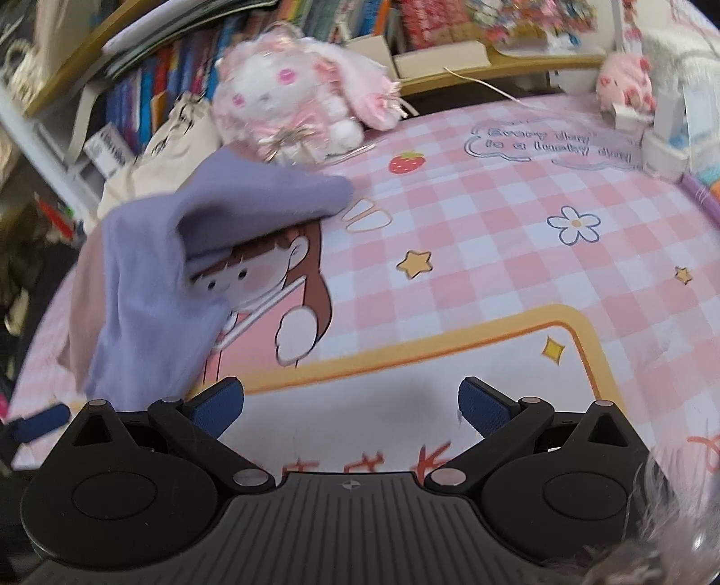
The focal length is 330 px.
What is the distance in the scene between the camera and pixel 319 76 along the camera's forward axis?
0.948 ft

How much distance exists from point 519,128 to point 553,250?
0.595 feet

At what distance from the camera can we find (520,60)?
317 millimetres

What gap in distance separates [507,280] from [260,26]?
459 millimetres

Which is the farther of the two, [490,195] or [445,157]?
[445,157]

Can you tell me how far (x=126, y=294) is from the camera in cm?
27.8

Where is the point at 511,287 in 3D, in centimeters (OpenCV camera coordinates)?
(10.1, -0.8, 19.1)

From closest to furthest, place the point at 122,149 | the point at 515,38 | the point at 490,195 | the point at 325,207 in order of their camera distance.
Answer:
the point at 490,195 → the point at 325,207 → the point at 515,38 → the point at 122,149

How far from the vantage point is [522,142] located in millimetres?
273

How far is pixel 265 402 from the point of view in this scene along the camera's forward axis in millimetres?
204

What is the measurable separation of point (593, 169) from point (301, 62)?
0.974 ft

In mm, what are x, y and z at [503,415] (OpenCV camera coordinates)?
(48, 35, 91)

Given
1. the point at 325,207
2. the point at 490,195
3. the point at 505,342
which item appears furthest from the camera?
the point at 325,207

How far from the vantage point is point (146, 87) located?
1.266 feet

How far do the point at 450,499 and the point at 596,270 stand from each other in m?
0.195

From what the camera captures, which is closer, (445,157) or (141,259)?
(141,259)

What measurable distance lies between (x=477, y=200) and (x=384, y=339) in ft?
0.452

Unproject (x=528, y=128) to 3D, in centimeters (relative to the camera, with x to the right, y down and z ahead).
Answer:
(19.0, -18.1, 28.5)

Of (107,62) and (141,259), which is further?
(107,62)

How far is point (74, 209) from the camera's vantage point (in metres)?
0.458

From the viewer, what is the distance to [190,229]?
9.01 inches

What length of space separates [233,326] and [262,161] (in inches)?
8.47

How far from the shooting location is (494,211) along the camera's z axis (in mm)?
233
